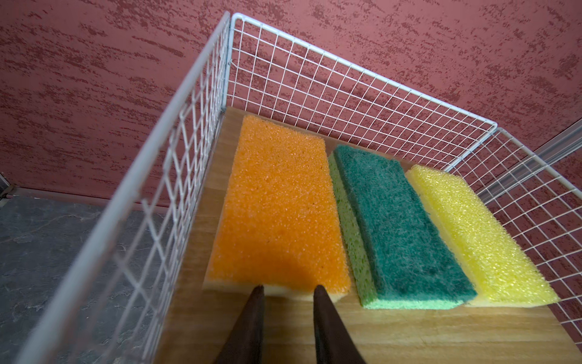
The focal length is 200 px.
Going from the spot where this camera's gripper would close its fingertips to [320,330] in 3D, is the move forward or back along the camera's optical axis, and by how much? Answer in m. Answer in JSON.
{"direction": "back", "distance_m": 0.018}

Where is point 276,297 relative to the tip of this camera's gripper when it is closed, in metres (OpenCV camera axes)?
(-0.005, 0.003, 0.008)

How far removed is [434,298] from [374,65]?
317 millimetres

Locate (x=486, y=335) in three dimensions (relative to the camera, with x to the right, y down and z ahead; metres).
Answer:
(0.132, 0.096, 0.136)

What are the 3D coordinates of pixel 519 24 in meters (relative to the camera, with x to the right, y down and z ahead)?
(0.334, -0.211, 0.297)

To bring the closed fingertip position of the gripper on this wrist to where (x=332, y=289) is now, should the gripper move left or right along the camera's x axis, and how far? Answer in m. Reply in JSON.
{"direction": "right", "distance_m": 0.022}

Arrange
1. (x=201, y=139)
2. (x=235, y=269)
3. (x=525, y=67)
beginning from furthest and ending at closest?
(x=525, y=67) → (x=201, y=139) → (x=235, y=269)

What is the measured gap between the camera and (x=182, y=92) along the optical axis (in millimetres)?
70

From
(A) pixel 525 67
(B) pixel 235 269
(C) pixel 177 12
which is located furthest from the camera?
(A) pixel 525 67

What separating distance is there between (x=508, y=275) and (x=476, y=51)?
33.5 cm

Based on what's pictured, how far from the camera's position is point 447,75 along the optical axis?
344 millimetres

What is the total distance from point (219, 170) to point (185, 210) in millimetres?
44

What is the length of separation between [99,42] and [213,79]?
0.302 metres

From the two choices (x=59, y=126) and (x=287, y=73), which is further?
(x=59, y=126)

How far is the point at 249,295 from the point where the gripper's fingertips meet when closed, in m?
0.020

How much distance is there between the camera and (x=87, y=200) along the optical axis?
1.614 feet

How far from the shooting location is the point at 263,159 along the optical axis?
5.27 inches

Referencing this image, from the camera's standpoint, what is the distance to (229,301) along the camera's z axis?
0.096 m

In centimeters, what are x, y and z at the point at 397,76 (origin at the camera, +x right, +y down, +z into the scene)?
(18.0, -16.1, 33.9)

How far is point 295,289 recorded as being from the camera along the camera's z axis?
9.2 cm

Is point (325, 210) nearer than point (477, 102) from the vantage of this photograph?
Yes

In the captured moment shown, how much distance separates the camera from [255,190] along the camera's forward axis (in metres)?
0.117

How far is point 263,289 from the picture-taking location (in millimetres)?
94

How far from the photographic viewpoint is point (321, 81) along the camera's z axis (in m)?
0.336

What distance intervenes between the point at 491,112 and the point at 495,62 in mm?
113

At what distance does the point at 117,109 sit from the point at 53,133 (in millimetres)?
151

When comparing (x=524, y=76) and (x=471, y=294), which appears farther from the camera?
(x=524, y=76)
